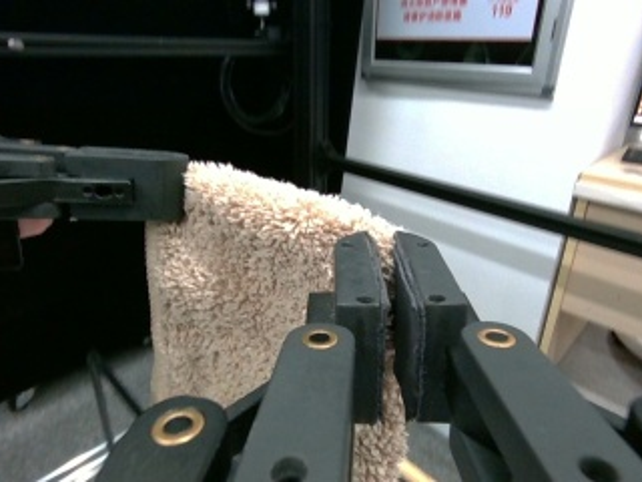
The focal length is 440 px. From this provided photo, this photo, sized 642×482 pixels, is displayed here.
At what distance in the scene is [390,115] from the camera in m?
1.443

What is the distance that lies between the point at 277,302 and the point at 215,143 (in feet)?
4.148

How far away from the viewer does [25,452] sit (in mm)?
1257

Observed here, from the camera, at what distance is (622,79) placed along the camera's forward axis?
1152 mm

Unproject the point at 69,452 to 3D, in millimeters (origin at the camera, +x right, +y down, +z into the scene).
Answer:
(-710, 599, 1259)

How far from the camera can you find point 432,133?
52.96 inches

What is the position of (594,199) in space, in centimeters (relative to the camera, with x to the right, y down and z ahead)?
(69.4, -10.4, 106.6)

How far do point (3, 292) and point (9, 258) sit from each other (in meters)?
1.288

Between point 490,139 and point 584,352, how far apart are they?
915mm

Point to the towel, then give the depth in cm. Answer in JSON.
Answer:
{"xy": [237, 292], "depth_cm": 16.6}

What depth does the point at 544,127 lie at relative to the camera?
110.6cm

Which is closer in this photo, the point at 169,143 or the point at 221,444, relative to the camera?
the point at 221,444

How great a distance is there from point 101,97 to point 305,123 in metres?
0.539

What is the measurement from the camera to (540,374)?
5.9cm

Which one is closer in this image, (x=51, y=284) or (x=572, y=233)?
(x=572, y=233)

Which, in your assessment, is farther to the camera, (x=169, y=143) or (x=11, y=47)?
(x=169, y=143)

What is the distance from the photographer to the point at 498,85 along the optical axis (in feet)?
3.731

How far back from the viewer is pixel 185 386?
7.26 inches
